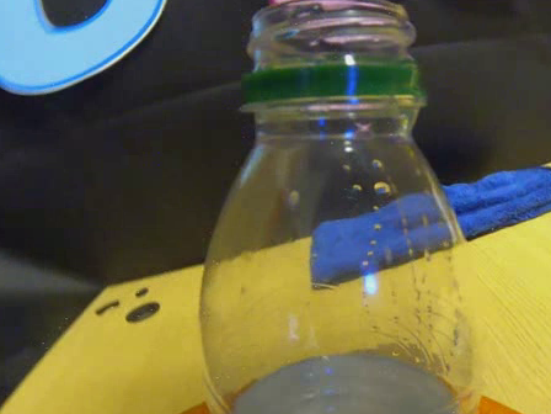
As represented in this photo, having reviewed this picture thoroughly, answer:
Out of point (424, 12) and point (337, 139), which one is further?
point (424, 12)

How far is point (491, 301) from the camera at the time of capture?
11.46 inches

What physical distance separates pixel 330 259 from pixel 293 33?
0.05m

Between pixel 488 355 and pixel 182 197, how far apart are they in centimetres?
43.2

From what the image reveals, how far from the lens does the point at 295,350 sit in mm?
68

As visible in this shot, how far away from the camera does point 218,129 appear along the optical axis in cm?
49.5

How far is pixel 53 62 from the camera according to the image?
43.5 cm

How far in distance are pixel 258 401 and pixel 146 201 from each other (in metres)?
0.50

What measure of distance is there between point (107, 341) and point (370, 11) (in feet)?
1.64

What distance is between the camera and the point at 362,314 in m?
0.07

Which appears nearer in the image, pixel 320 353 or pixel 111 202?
pixel 320 353

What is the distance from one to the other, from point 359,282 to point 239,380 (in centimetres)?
3.5

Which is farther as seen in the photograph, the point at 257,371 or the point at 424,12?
the point at 424,12

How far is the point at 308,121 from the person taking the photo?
7.1 cm

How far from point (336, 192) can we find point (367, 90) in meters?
0.02

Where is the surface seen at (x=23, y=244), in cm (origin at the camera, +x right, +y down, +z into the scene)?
(-41.7, 6.8, 54.9)

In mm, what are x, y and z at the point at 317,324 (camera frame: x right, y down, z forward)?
(7, 24, 67)

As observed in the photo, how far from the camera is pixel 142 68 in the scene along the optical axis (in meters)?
0.45

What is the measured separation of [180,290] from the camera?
530 millimetres

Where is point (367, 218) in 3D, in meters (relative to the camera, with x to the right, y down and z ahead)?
(0.016, 0.002, 0.067)

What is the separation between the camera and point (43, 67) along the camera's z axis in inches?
17.18
